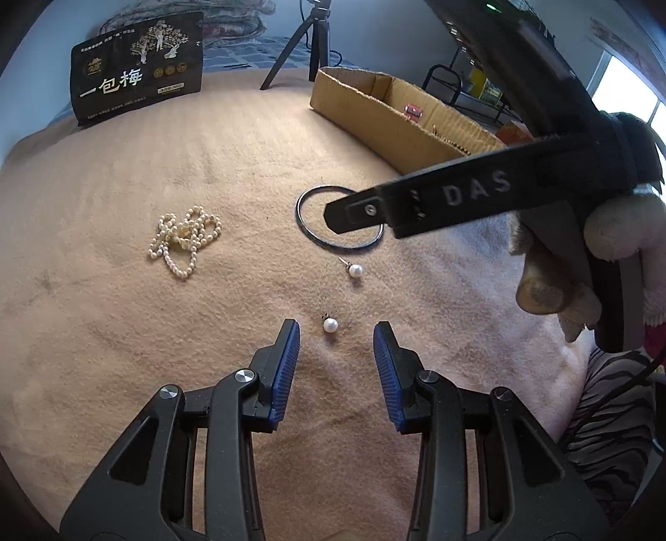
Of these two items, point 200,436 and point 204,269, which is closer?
point 200,436

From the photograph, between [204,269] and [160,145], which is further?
[160,145]

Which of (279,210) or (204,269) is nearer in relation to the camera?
(204,269)

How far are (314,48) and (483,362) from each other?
0.532 m

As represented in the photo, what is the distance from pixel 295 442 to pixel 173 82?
483 mm

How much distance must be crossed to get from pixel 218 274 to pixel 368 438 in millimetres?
131

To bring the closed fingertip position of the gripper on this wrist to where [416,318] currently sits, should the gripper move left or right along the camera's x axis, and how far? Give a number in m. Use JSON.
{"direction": "right", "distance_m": 0.055}

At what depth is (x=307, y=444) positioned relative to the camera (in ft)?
0.350

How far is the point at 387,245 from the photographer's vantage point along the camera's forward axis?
19.5cm

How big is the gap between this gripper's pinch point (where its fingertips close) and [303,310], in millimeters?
27

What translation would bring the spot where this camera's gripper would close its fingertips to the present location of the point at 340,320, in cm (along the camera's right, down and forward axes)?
(0.4, 0.0, 2.1)

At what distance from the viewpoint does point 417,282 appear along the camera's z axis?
0.594 feet

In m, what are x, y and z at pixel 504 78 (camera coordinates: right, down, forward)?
(0.065, -0.070, 0.061)

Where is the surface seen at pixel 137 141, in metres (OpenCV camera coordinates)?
(-0.233, -0.144, 0.212)

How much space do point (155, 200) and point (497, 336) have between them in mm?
300

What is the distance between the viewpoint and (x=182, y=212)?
0.556 feet

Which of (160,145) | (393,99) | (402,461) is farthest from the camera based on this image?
(393,99)

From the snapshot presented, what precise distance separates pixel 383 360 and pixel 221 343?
0.288 ft

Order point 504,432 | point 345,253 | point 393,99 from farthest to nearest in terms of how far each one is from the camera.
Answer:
point 393,99 → point 345,253 → point 504,432

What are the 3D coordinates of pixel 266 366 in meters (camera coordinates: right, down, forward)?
(-0.024, 0.037, 0.084)

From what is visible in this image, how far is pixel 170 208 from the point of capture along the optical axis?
0.554ft

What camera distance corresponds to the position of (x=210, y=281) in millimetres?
145

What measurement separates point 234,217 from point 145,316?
0.313ft

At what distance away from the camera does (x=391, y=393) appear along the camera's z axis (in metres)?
0.080

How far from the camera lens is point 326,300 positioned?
0.157 metres

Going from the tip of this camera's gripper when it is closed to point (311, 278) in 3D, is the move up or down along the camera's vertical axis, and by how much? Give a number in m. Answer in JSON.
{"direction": "up", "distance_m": 0.025}

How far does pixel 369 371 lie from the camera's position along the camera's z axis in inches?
5.38
